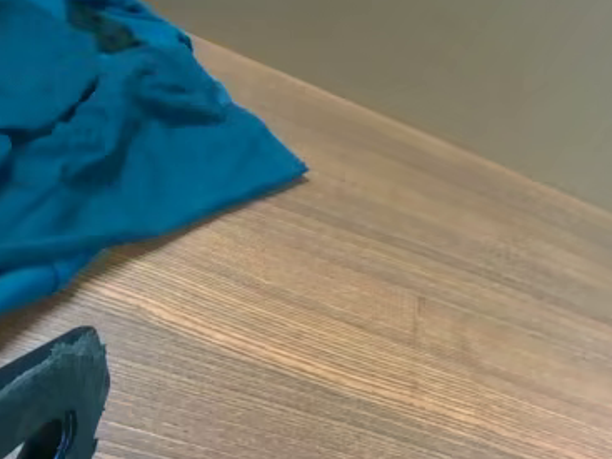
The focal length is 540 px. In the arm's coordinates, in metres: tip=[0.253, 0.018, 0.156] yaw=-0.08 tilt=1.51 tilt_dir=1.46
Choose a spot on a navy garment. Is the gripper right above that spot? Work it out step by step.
Navy garment: at (35, 151)
Going straight down, the gripper lands: below the image
Offset right in the image ≈ -0.141 m
Offset up in the image ≈ 0.189 m
Image right, in the arm's axes = (cos(yaw), sin(yaw)) = (cos(-0.08), sin(-0.08)) = (0.997, -0.080)
Image up, in the arm's axes = (-sin(yaw), cos(yaw)) = (0.080, 0.997)
Move = offset right * image right + offset up * image up = -0.141 * (0.997, -0.080) + 0.189 * (0.080, 0.997) = (-0.125, 0.200) m
Target = tip + move = (0.253, 0.018) + (-0.125, 0.200) = (0.128, 0.218) m
Distance to move = sqrt((-0.125)^2 + 0.200^2) = 0.236 m
Lined up (within 0.02 m)? 0.236 >= 0.02, so no
